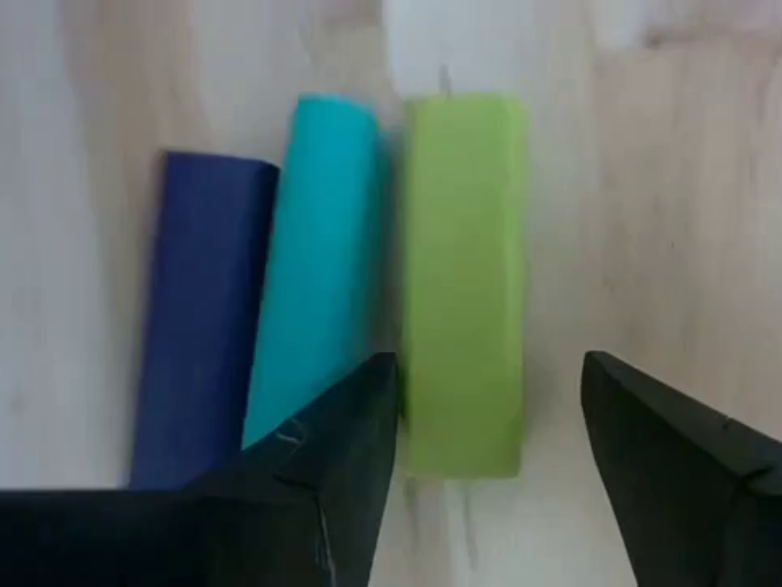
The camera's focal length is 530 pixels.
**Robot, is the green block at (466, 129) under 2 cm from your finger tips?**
no

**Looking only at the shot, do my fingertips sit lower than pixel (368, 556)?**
no

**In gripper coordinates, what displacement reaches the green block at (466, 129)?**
left: 0.8 cm, up: 4.9 cm, forward: 0.8 cm

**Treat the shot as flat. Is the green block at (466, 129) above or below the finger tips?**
above

